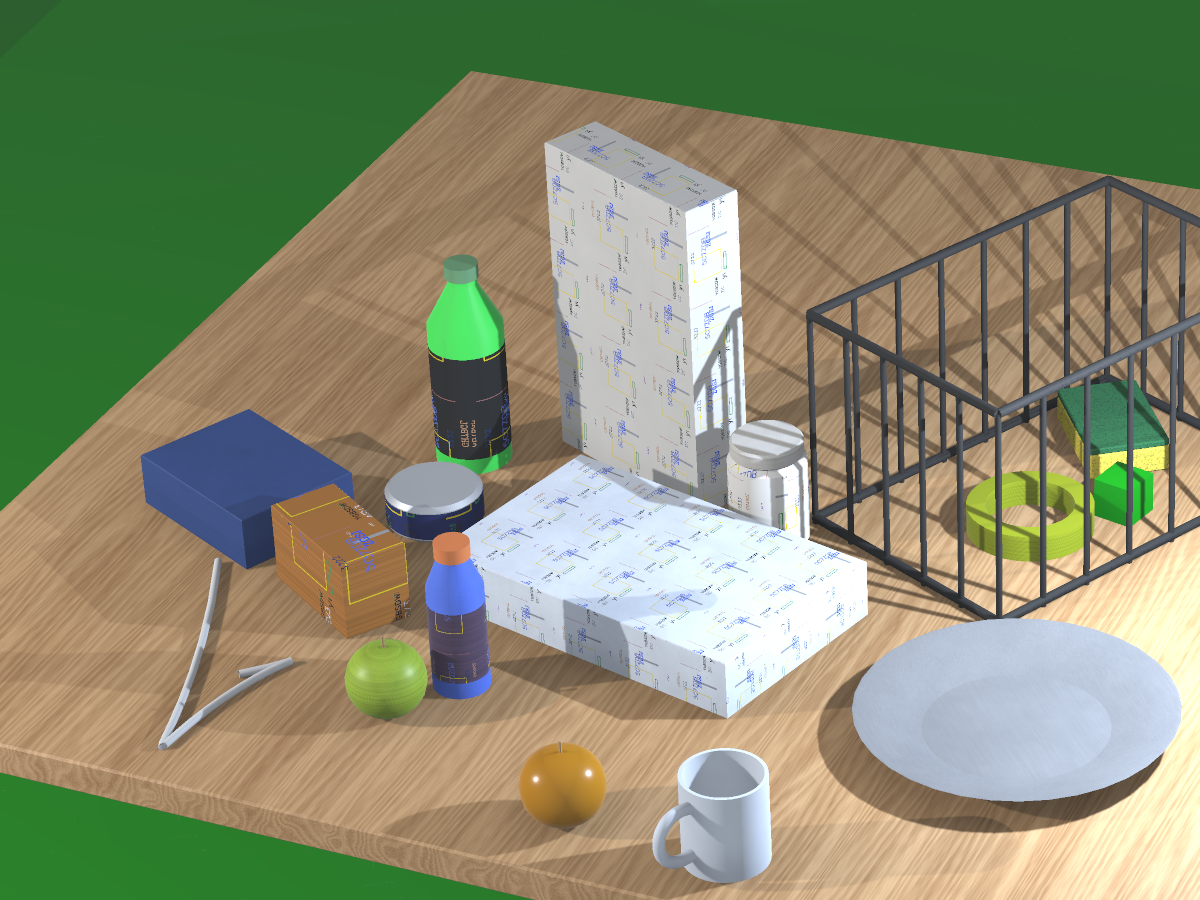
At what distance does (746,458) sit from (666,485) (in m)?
0.145

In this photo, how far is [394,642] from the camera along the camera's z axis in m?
3.773

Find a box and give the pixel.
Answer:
[662,584]

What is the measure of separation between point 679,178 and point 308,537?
0.433 metres

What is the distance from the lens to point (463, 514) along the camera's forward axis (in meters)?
4.009

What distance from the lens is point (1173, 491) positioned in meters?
3.934

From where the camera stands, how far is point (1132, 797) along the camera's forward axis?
3.640m

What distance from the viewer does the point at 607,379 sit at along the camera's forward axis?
4.062m

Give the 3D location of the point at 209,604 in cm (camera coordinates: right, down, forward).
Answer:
(-32.8, 13.0, 393.7)

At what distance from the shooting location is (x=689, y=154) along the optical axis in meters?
4.624

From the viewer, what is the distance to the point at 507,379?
410.2 cm

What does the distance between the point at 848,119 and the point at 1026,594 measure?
2.600 metres

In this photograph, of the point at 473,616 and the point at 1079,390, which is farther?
the point at 1079,390

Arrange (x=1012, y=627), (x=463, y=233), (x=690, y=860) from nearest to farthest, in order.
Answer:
(x=690, y=860)
(x=1012, y=627)
(x=463, y=233)

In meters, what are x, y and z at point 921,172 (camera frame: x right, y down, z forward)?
(0.313, -0.271, 4.567)

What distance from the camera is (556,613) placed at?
3843 millimetres

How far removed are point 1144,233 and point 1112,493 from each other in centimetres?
24.9

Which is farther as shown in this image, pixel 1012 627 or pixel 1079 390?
pixel 1079 390
